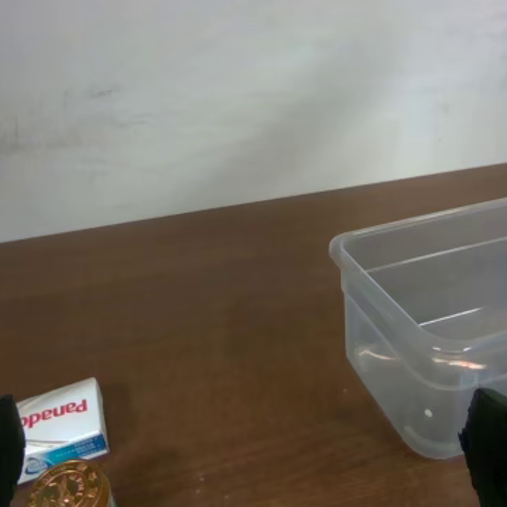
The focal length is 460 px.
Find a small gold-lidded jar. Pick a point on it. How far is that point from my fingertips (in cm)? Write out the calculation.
Where the fingertips would meet: pixel (242, 416), depth ≈ 9.5 cm
Small gold-lidded jar: pixel (72, 485), depth ≈ 22.1 cm
Ahead = object depth - fingertip depth = 22.1 - 9.5 = 12.6 cm
Right of the fingertips ≈ -8.4 cm
Down from the fingertips ≈ 7.9 cm
Total distance = √(ahead² + right² + down²) = √(12.6² + (-8.4)² + 7.9²) = 17.1 cm
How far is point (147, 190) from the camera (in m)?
0.60
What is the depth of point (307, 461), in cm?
28.0
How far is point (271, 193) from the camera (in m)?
0.64
